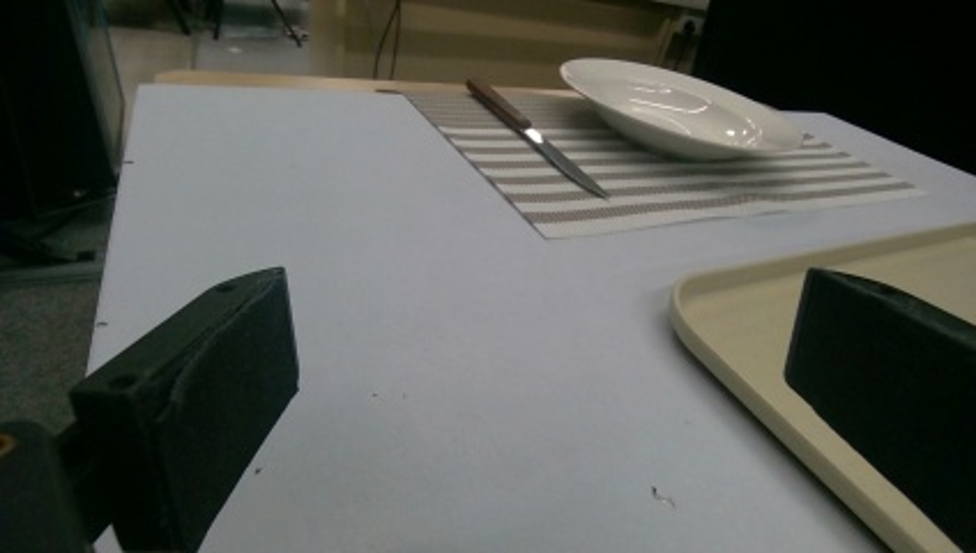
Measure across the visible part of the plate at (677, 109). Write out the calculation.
Physical size ≈ 19.0 cm
Opposite edges: (560, 75), (789, 151)
Apparent size = √((789 − 560)² + (151 − 75)²) = 241 px
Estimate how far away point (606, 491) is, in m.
0.153
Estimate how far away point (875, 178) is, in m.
0.484
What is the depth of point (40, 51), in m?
1.075
